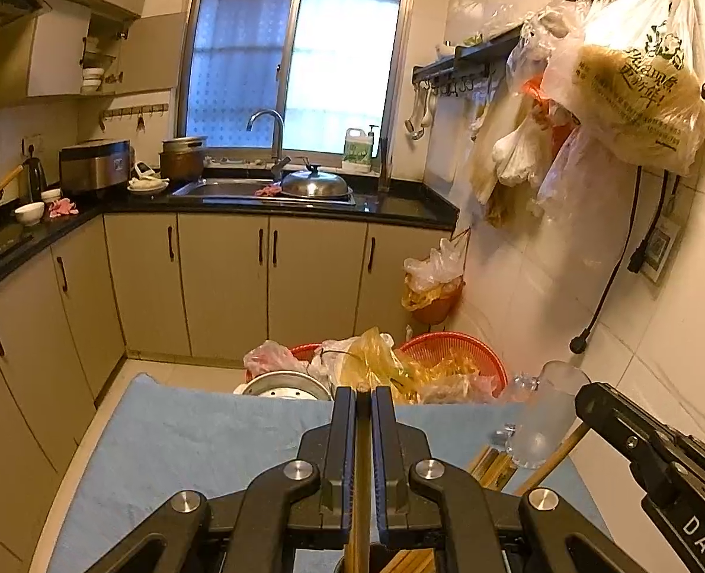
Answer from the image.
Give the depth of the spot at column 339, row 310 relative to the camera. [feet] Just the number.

4.9

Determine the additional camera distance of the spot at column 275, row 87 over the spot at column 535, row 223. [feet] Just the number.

2.8

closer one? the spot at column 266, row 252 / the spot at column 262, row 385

spot at column 262, row 385

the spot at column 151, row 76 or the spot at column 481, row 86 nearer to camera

spot at column 481, row 86

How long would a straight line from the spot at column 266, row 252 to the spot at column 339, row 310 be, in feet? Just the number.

1.3

